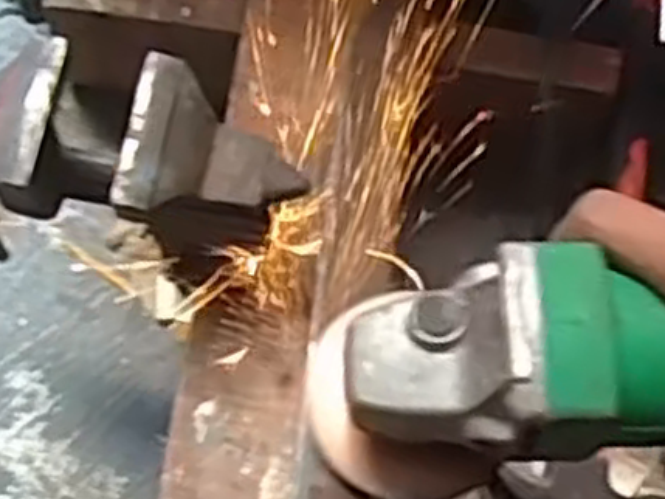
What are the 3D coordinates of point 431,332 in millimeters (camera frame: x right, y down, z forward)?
(33, 28, 389)

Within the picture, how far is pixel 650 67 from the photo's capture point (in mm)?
578

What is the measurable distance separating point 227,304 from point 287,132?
0.273 ft

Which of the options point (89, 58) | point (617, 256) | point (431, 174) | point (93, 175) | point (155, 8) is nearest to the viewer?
point (617, 256)

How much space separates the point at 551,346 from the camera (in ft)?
1.196

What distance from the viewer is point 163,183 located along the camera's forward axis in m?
0.401

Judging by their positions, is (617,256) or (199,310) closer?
(617,256)

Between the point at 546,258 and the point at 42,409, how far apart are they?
0.285 metres

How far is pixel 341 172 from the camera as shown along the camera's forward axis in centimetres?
47.2

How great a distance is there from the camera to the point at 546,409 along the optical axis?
14.09 inches

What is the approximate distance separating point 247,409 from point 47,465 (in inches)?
5.72

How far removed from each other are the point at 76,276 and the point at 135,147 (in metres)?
0.194

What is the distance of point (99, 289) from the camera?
22.69 inches

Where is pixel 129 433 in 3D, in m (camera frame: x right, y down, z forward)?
(-0.100, 0.091, 0.552)

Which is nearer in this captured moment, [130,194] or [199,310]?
[130,194]

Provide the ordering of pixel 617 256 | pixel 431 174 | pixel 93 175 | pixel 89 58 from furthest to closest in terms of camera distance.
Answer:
1. pixel 89 58
2. pixel 431 174
3. pixel 93 175
4. pixel 617 256

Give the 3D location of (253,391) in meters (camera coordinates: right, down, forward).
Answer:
(-0.032, 0.057, 0.451)

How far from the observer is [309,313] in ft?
1.506

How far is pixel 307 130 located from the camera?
0.489 metres

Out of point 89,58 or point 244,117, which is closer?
point 244,117

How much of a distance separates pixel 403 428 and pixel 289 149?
0.147 m

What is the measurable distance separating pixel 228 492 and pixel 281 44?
199 mm

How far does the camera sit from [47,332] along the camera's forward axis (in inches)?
22.31
